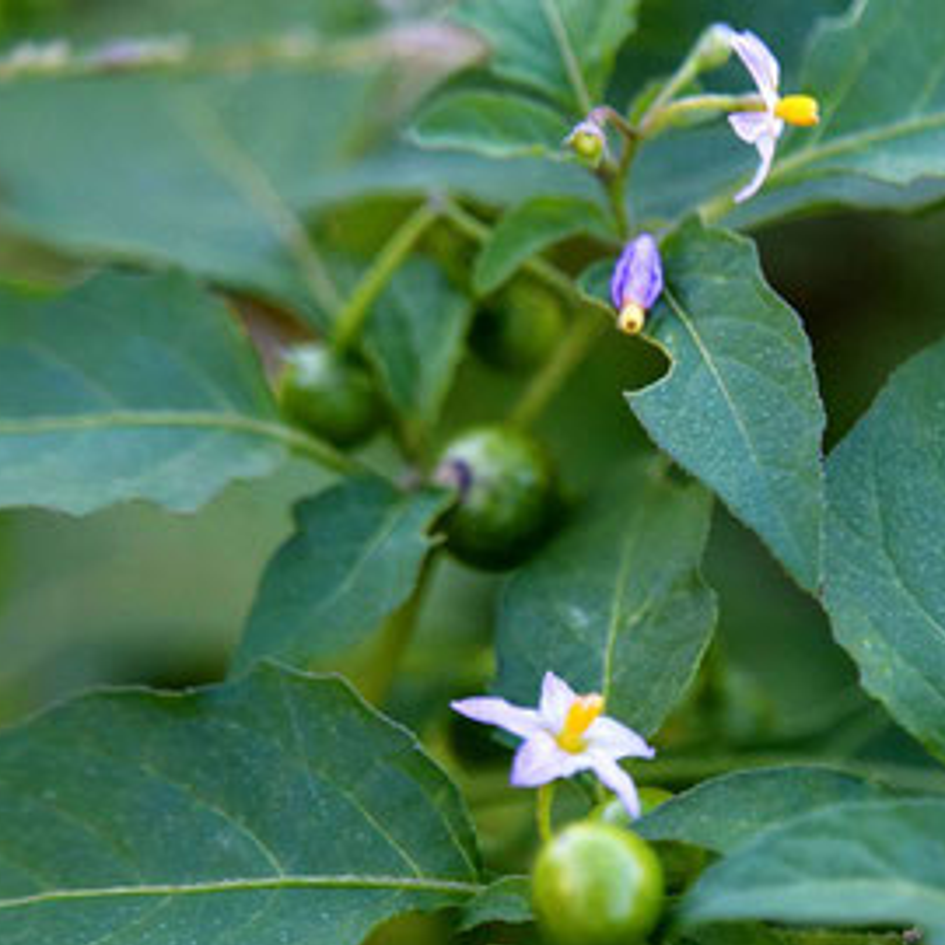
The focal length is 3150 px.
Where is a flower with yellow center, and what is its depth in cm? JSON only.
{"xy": [565, 740], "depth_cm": 18.7}
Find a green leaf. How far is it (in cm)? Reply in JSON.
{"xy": [113, 855], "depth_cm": 19.0}
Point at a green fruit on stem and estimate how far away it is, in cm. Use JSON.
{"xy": [596, 890], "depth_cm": 17.0}
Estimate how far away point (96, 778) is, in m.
0.19
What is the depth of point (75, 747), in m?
0.19
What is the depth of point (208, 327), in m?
0.22
